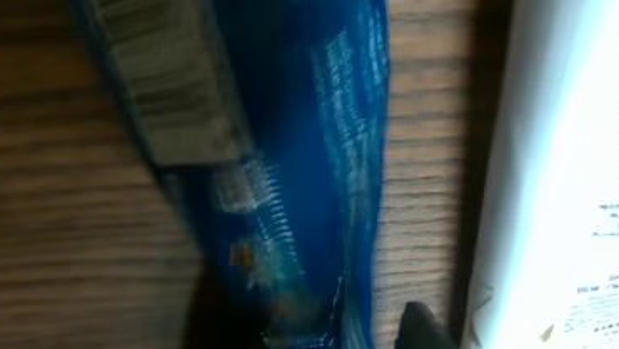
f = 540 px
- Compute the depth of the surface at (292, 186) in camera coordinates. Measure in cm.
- 8.0 centimeters
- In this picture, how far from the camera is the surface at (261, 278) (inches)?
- 3.4 inches
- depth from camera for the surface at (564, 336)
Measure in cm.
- 12.8 centimeters
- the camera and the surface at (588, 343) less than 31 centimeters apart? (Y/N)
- Y
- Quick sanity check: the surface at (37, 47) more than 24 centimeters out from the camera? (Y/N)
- N
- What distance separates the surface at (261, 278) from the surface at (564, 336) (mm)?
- 82 millimeters
